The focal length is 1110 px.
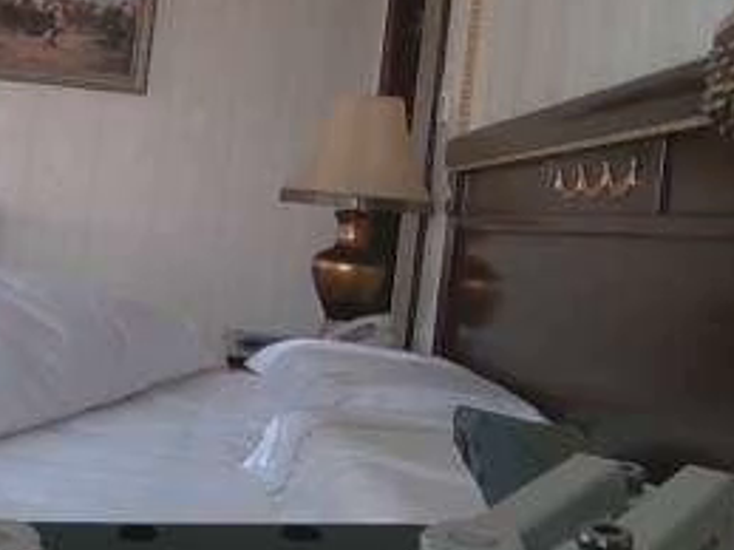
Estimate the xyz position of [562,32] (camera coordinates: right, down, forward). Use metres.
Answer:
(0.370, -0.472, 2.221)

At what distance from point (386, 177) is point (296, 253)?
1.416 meters

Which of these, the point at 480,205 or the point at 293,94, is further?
the point at 293,94

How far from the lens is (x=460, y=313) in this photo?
264.6 centimetres

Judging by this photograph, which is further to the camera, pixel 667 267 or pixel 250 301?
pixel 250 301

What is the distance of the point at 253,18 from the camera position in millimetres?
4400

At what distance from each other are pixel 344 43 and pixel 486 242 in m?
2.189

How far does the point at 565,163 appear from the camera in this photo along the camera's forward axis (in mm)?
1978

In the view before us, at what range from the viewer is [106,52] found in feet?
14.146

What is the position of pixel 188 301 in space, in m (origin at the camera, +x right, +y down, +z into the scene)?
(-0.708, 0.107, 4.394)

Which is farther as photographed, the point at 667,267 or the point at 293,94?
the point at 293,94

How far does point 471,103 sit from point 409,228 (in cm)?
62.8

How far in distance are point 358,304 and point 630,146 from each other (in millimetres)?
1549

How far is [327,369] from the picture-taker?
206.7cm

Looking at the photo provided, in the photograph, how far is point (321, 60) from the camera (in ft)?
14.596

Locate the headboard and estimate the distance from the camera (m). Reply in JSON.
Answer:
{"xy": [664, 307], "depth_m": 1.573}

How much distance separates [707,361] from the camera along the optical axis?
144.5 centimetres

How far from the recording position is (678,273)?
1.542m
